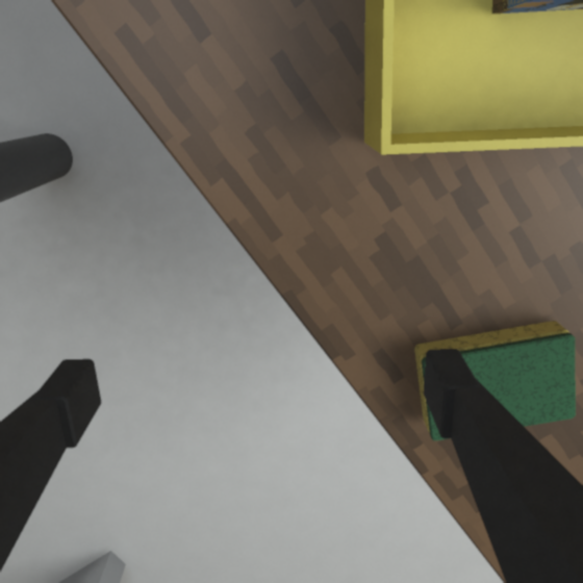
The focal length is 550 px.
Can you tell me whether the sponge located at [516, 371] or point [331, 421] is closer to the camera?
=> the sponge located at [516, 371]
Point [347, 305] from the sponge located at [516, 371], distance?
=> approx. 11.0 centimetres
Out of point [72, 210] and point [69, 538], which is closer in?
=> point [72, 210]
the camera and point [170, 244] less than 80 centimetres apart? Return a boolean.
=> false
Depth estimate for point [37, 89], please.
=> approx. 106.1 centimetres
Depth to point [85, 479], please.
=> approx. 138.6 centimetres
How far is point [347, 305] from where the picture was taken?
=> approx. 34.3 centimetres
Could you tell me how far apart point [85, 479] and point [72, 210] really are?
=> approx. 68.9 centimetres
